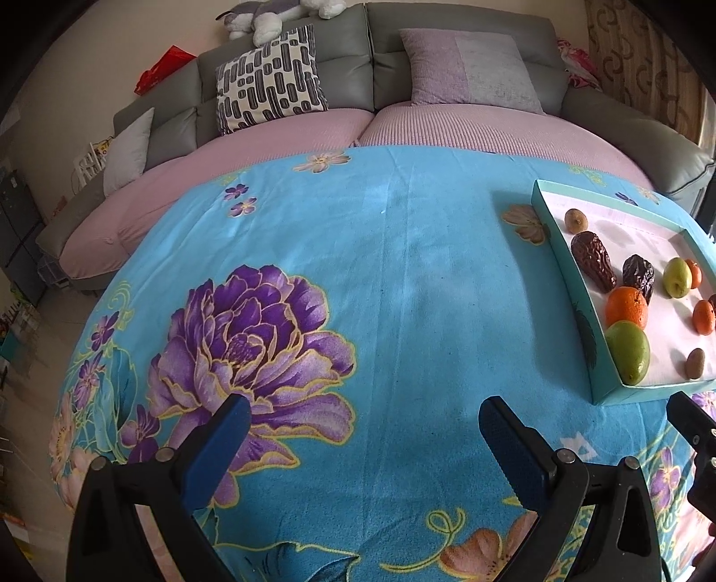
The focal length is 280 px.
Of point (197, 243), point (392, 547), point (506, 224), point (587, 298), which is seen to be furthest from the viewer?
point (197, 243)

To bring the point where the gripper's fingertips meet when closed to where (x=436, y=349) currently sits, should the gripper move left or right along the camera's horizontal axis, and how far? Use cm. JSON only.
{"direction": "right", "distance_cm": 4.4}

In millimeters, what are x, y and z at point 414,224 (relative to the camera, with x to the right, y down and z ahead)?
(47, -83, 237)

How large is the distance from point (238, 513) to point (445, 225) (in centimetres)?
26.4

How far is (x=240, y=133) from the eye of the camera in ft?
2.065

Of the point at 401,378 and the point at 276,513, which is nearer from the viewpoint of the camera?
the point at 276,513

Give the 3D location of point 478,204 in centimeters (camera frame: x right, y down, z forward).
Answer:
(11.8, -11.4, 24.8)

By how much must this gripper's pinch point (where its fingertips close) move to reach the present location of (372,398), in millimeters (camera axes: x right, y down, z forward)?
(6, 11, 15)

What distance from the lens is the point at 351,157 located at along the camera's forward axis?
35.0cm

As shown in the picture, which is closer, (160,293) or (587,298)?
(587,298)

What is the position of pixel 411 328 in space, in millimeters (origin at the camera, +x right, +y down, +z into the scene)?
(30, 8, 170)

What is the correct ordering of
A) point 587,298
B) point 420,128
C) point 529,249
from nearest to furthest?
point 587,298
point 529,249
point 420,128

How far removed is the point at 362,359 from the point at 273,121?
81.1cm

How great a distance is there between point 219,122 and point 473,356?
1000 millimetres

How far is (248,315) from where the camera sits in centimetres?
19.2

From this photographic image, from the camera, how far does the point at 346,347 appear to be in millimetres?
168

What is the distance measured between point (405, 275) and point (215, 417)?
157 millimetres

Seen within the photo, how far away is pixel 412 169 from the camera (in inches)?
12.04

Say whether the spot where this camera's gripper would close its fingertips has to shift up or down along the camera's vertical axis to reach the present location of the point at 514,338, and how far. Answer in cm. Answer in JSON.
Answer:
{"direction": "up", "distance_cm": 2.1}

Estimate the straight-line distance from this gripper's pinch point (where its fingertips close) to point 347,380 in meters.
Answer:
0.026

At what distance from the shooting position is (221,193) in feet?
1.129

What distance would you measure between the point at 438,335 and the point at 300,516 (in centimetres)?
12.9

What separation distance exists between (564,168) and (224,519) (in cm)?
55.1

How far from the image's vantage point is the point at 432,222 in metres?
0.236

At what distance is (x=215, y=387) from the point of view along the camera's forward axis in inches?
6.32

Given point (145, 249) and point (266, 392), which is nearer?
point (266, 392)

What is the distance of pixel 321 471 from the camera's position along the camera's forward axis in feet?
0.402
